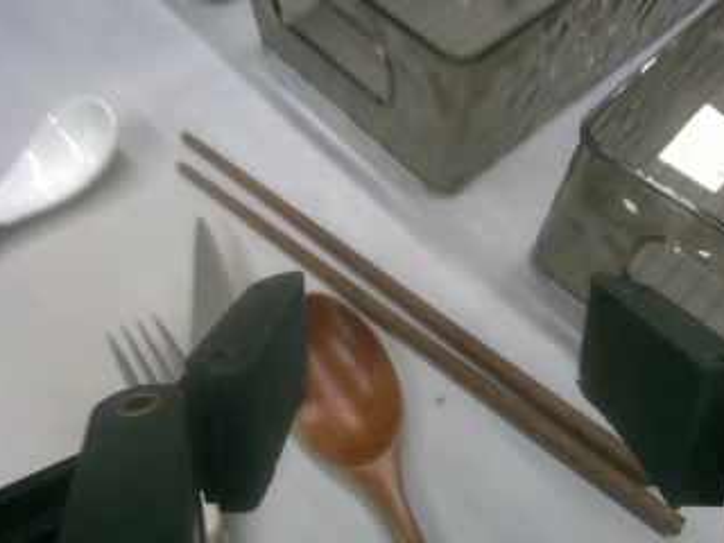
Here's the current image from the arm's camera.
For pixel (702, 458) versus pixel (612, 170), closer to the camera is pixel (702, 458).
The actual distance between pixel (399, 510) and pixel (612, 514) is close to 0.074 m.
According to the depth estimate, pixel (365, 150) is 0.240 m from the camera.
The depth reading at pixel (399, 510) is 0.158 m.
